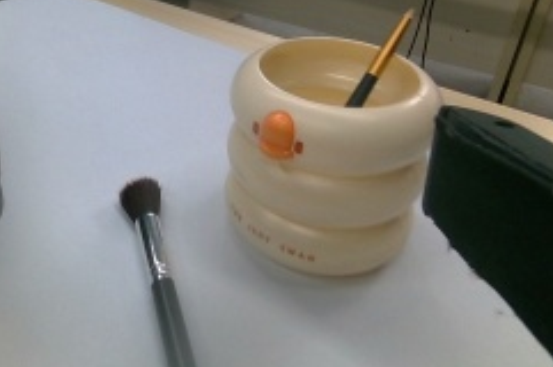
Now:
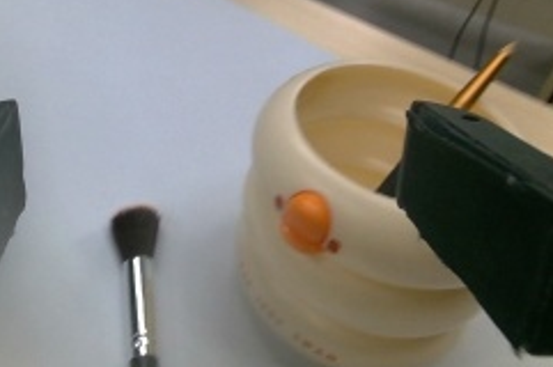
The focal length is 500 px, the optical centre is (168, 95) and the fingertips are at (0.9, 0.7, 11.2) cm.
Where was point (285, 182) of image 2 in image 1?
[258, 114]
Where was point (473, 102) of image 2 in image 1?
[386, 63]
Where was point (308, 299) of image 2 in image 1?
[287, 207]
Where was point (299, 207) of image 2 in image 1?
[270, 124]
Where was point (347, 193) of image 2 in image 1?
[305, 108]
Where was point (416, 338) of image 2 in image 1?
[380, 223]
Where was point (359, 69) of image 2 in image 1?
[306, 44]
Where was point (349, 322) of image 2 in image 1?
[322, 220]
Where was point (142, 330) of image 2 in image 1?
[157, 262]
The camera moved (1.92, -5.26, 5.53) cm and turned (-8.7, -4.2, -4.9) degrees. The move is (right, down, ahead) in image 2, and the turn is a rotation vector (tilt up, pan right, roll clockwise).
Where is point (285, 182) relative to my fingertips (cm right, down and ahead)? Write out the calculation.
Same point in image 1: (258, 114)
Lens distortion: small
Without the rotation = (258, 114) rotated by (8.7, 4.2, 4.9) degrees = (298, 47)
Parallax in y = 47 − 182 = -135 px
Pixels from centre = 47 − 95 = -48 px
Depth = (focal length × move down − pixels from centre × move ahead) ÷ parallax = (500 × (-5.26) − (-48) × 5.53) ÷ (-135) = (-2630 − (-265.44)) ÷ (-135) = -2364.56 ÷ (-135) = 17.5 cm
Right of the camera = (x − centre x) × depth ÷ focal length = (285 − 168) × 17.5 ÷ 500 = 4.1 cm
Down from the camera = (y − centre y) × depth ÷ focal length = (182 − 95) × 17.5 ÷ 500 = 3.0 cm
Offset = (right, down, depth) − fingertips = (4.1, 3.0, 17.5) − (0.9, 0.7, 11.2) = (3.2, 2.3, 6.3) cm
Between the fingers? no
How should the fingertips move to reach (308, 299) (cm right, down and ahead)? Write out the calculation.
Same point in image 1: (287, 207)
Lens distortion: small
Without the rotation = (287, 207) rotated by (8.7, 4.2, 4.9) degrees = (316, 142)
Parallax in y = 142 − 299 = -157 px
Pixels from centre = 142 − 95 = 47 px
Depth = (focal length × move down − pixels from centre × move ahead) ÷ parallax = (500 × (-5.26) − 47 × 5.53) ÷ (-157) = (-2630 − 259.91) ÷ (-157) = -2889.91 ÷ (-157) = 18.4 cm
Right of the camera = (x − centre x) × depth ÷ focal length = (308 − 168) × 18.4 ÷ 500 = 5.2 cm
Down from the camera = (y − centre y) × depth ÷ focal length = (299 − 95) × 18.4 ÷ 500 = 7.5 cm
Offset = (right, down, depth) − fingertips = (5.2, 7.5, 18.4) − (0.9, 0.7, 11.2) = (4.3, 6.8, 7.2) cm
Between the fingers? no
